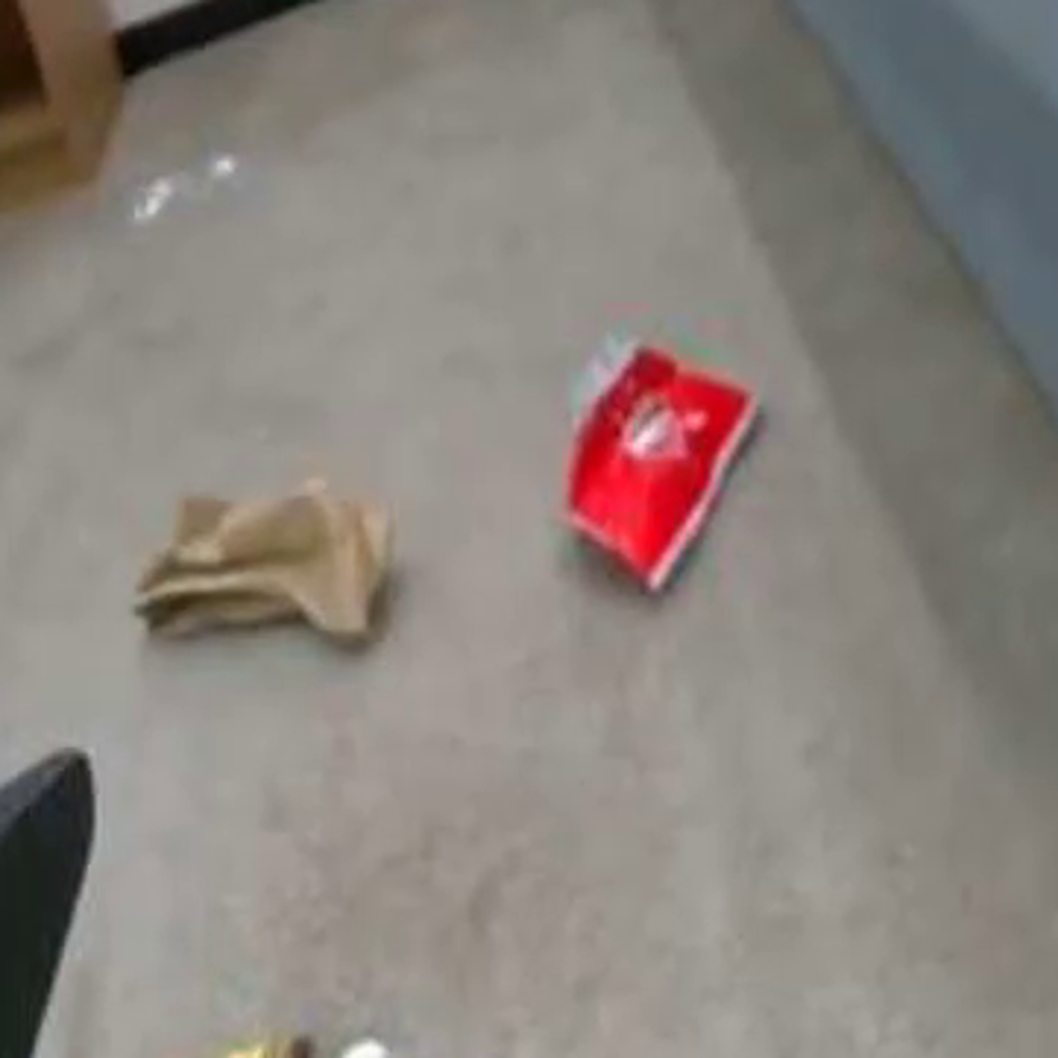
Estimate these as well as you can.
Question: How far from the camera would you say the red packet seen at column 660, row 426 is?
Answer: ~36.1 inches

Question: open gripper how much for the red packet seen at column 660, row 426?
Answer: ~3.6 inches

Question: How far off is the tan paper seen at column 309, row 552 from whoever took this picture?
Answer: ~36.2 inches

